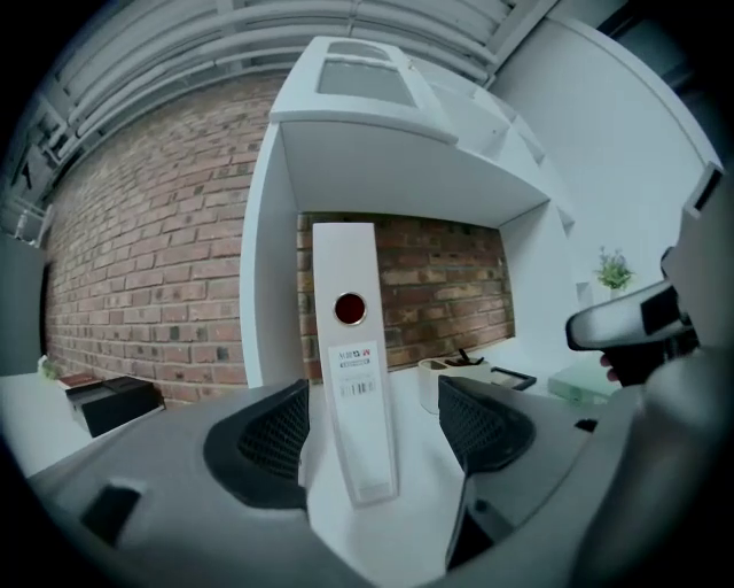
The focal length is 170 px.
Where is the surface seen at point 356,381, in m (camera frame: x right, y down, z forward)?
(-0.015, 0.076, 0.141)

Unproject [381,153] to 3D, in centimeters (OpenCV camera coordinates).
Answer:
(1.4, -24.7, 25.3)

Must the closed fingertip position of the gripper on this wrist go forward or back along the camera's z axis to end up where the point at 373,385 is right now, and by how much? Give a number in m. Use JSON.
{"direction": "forward", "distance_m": 0.035}

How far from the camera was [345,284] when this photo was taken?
14.9 centimetres

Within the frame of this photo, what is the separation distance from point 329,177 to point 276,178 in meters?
0.13

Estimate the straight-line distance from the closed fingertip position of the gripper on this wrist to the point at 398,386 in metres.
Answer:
0.34

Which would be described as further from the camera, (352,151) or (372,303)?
(352,151)

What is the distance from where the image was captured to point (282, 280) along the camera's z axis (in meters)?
0.24

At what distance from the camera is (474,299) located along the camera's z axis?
0.58 m

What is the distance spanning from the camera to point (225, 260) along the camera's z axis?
394 mm

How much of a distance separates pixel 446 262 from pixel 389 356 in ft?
1.19

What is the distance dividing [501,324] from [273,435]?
78.6cm

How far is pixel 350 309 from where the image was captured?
0.482 ft

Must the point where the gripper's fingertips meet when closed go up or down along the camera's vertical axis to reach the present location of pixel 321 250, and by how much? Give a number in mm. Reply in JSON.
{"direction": "up", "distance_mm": 92}

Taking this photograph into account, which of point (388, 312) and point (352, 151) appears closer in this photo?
point (352, 151)

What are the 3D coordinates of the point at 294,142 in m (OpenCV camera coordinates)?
(-0.124, -0.237, 0.206)

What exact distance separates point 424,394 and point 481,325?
0.38m

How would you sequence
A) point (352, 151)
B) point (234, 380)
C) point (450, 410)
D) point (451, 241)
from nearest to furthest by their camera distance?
point (450, 410) < point (352, 151) < point (234, 380) < point (451, 241)

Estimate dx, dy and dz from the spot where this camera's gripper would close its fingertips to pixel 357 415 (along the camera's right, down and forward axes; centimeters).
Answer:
(-2.3, 5.5, 2.9)

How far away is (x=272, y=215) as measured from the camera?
195mm

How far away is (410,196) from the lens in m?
0.39

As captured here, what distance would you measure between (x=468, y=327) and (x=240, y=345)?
2.312ft

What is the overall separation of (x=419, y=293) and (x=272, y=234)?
429 mm

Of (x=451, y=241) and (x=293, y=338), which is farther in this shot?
(x=451, y=241)

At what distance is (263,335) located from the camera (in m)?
0.15

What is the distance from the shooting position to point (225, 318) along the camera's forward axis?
0.38m

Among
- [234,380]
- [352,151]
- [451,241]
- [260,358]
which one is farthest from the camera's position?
[451,241]
